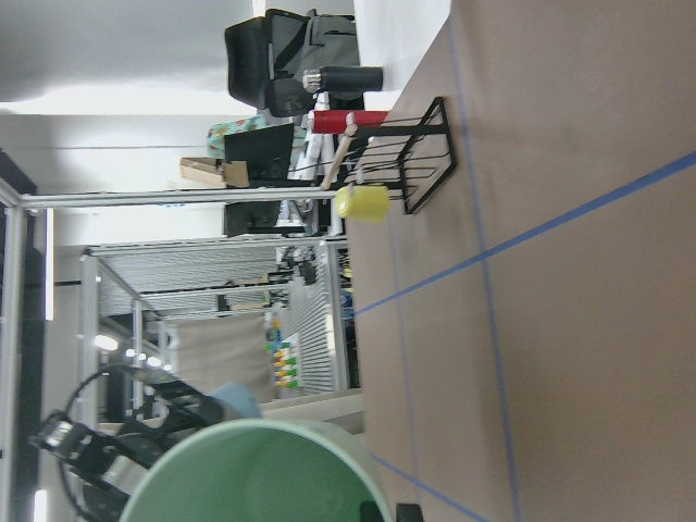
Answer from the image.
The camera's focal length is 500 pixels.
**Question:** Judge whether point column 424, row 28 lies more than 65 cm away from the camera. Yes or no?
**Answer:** Yes

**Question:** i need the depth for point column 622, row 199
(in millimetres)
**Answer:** Point column 622, row 199 sits about 490 mm away.

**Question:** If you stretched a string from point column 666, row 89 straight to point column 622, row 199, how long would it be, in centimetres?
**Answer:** Estimated: 10.5 cm.

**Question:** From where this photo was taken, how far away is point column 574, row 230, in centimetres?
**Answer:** The depth is 56.0 cm.

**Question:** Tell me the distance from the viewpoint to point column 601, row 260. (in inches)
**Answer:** Approximately 20.6 in.

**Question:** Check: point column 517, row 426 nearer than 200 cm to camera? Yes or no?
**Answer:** Yes

